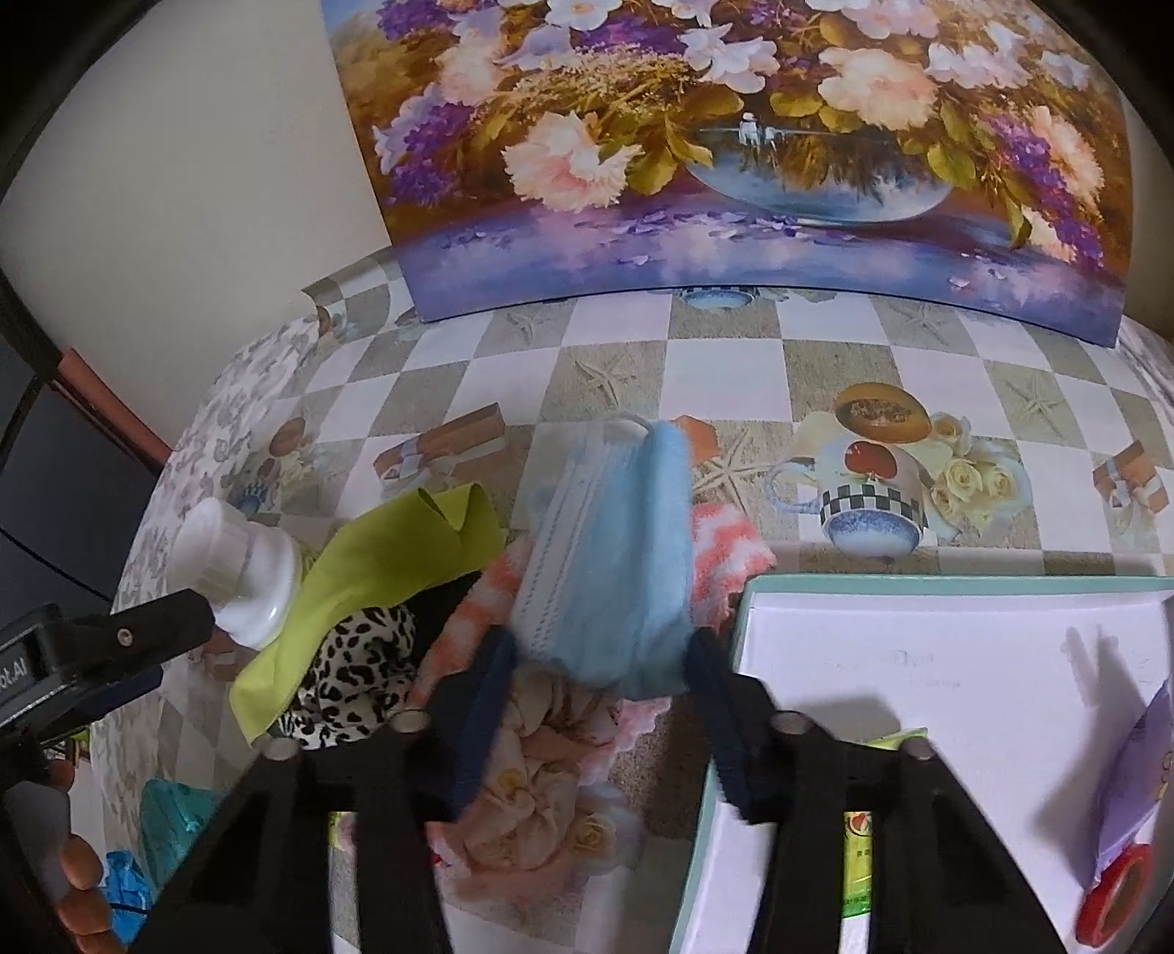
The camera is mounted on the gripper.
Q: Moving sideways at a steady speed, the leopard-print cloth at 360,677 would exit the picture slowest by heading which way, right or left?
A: Right.
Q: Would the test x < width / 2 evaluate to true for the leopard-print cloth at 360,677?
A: Yes.
